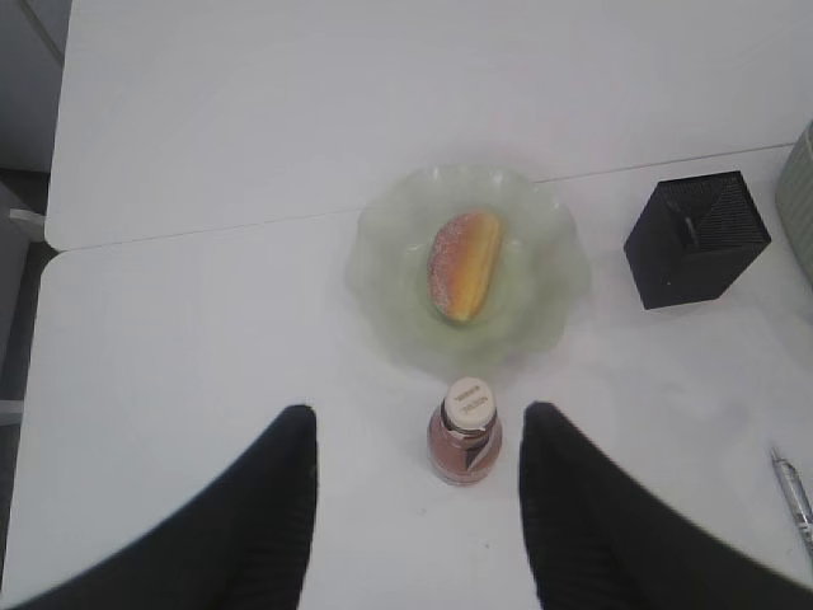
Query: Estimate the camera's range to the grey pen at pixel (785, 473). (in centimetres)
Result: 51.6
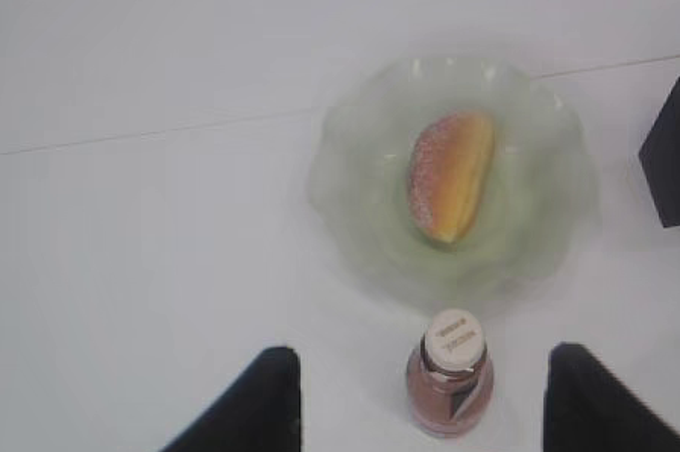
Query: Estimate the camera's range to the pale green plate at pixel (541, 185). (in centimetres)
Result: 60.1
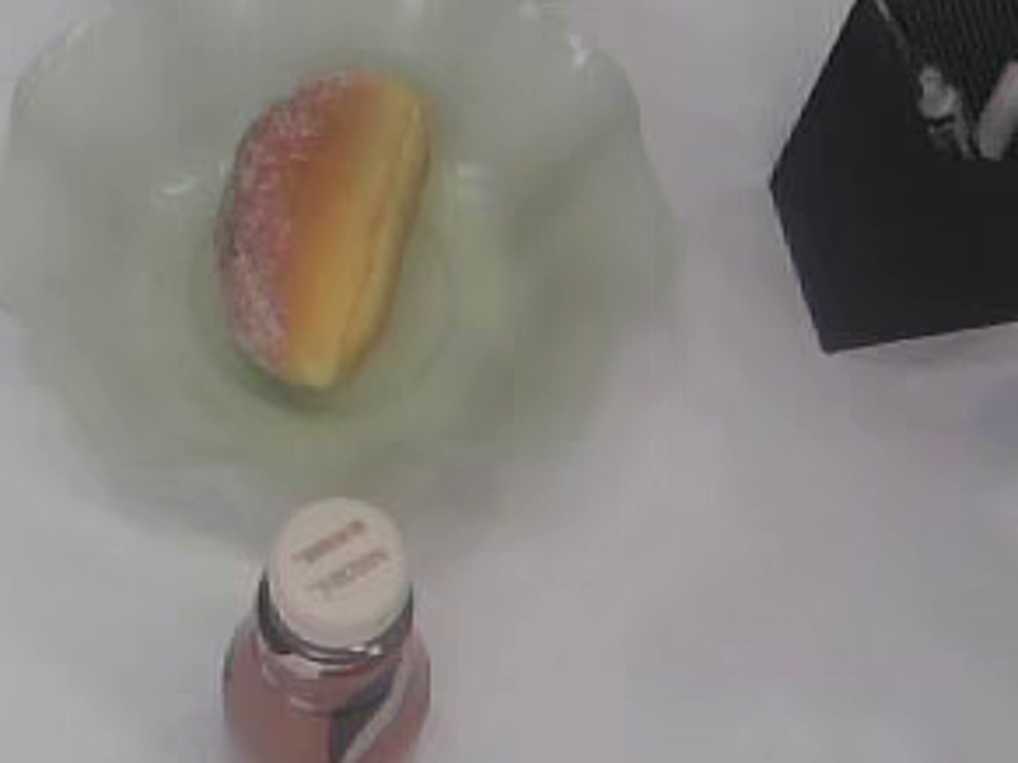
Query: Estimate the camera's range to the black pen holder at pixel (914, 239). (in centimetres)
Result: 52.1
